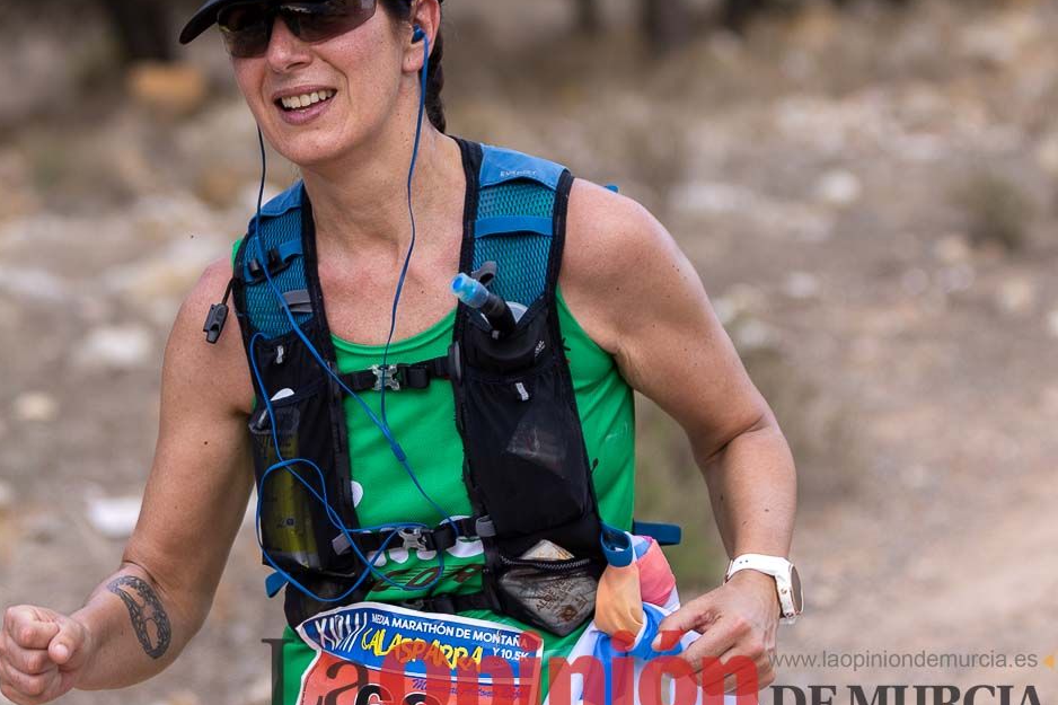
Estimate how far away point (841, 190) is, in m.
15.906
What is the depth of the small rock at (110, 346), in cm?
1265.6
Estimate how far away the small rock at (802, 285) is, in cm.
1364.8
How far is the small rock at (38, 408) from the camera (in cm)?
1163.3
